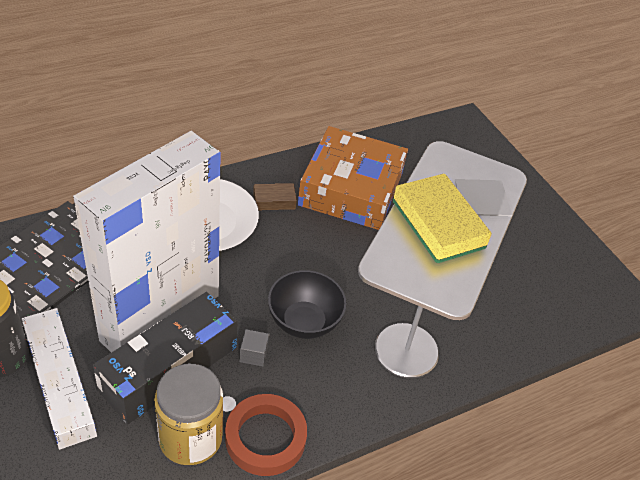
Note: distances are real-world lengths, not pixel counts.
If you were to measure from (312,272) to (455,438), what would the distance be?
41.17 inches

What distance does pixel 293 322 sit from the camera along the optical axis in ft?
3.988

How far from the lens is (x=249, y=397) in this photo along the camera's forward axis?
109.8cm

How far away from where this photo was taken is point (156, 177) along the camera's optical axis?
0.976m

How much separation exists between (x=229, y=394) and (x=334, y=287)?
0.757ft

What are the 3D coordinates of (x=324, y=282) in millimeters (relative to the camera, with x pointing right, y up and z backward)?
(7, -66, -1232)

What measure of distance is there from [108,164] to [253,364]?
1657mm

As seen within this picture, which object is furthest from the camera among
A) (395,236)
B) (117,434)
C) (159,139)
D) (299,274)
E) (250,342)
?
(159,139)

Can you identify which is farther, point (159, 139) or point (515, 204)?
point (159, 139)

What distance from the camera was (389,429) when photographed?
1113 millimetres

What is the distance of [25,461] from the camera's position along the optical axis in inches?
40.49

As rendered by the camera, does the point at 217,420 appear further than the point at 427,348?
No

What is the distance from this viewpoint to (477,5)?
11.685ft

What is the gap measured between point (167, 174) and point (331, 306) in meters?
0.370

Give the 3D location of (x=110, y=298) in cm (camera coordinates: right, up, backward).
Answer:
(-27.3, -7.6, -103.5)

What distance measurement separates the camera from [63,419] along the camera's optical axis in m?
1.033

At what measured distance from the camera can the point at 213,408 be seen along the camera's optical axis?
974mm

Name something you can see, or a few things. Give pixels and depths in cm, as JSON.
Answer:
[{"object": "sponge", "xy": [441, 218], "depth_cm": 95.2}, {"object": "box", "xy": [59, 379], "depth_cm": 107.1}]
